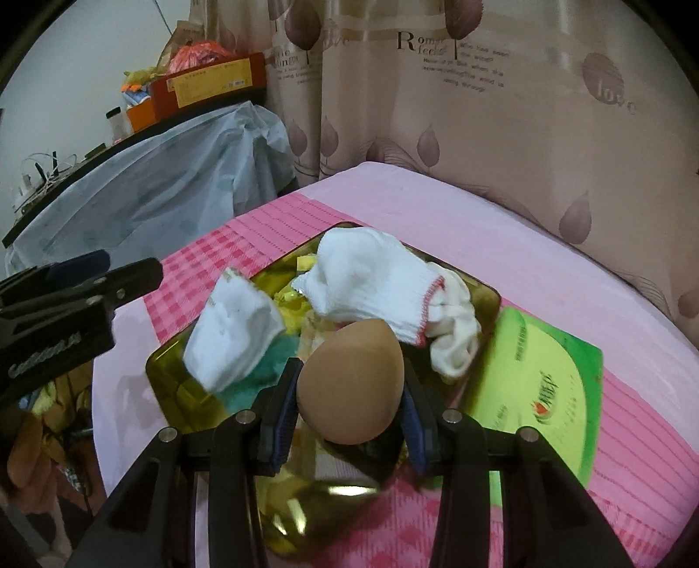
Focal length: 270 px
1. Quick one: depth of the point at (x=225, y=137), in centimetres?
Around 60.6 cm.
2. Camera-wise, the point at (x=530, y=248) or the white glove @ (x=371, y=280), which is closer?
Going with the white glove @ (x=371, y=280).
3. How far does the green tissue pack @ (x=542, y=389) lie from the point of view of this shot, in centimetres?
Looks like 11.7 cm.
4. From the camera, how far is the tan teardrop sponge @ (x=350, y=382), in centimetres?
It's roughly 8.7 cm from the lens.
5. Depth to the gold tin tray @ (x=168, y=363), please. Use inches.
About 6.8 in.
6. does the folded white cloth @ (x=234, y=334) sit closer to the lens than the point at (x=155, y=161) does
yes
